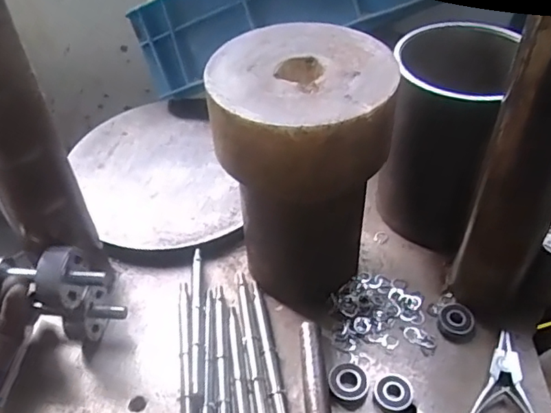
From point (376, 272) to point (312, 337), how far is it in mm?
110

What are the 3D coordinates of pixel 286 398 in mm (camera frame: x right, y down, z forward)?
(9, 160, 456)

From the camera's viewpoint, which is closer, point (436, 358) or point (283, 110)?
point (283, 110)

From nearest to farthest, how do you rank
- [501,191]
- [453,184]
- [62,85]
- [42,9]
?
[501,191] < [453,184] < [42,9] < [62,85]

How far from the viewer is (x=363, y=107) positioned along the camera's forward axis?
0.381 m

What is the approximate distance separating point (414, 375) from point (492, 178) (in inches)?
7.04

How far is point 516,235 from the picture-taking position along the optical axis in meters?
0.451

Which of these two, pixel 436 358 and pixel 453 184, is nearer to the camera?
pixel 436 358

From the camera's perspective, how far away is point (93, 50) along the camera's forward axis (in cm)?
100.7

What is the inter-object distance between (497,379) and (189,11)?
1.699ft

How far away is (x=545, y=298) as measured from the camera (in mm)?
514

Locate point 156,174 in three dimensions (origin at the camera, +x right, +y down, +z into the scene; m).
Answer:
(-0.138, -0.037, 0.640)

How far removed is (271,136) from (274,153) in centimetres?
1.5

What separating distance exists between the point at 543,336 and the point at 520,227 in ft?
0.715

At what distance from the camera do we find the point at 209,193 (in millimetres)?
610

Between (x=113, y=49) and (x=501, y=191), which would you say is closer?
(x=501, y=191)

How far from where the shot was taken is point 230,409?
44.3cm

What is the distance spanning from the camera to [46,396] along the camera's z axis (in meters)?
0.471

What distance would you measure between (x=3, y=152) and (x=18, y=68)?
67mm

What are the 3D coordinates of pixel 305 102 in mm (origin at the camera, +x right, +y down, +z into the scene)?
(21, -73, 387)

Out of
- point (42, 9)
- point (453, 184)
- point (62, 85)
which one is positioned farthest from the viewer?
point (62, 85)

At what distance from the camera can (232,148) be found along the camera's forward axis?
0.411 m

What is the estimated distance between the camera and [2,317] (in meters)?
0.444
